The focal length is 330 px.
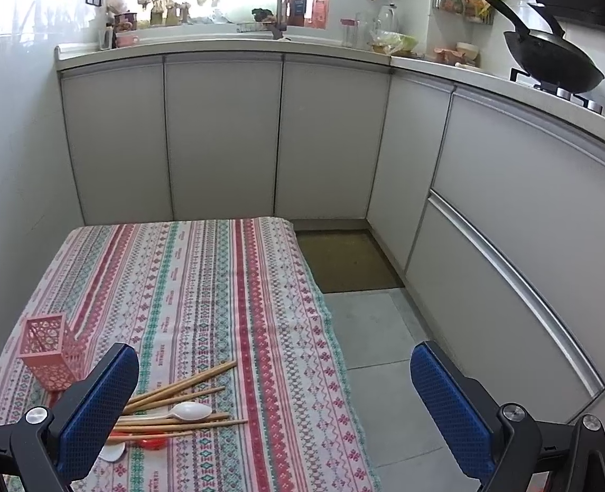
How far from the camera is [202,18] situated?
1280mm

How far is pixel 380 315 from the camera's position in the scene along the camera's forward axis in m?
1.053

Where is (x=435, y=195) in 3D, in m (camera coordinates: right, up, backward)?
(0.395, 0.148, -0.902)

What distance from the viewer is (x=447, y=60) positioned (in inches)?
46.19

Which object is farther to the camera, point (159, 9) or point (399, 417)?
point (159, 9)

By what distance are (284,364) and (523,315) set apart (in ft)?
1.679

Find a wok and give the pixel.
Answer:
(550,65)

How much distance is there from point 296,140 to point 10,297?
3.517ft

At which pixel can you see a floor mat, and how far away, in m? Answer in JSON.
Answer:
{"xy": [349, 261], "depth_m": 1.290}

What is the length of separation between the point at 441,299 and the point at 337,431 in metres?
0.614

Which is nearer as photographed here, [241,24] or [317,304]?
[317,304]

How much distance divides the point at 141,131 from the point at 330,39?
3.461ft

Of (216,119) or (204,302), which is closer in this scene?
(204,302)

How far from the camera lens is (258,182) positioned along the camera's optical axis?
3.981ft

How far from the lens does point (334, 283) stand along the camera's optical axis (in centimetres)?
117.4

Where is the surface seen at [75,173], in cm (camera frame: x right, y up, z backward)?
(-87.0, 28.9, -101.1)

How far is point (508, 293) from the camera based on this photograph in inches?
24.39

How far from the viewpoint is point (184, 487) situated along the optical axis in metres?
0.299

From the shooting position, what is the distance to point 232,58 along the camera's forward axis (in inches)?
36.82
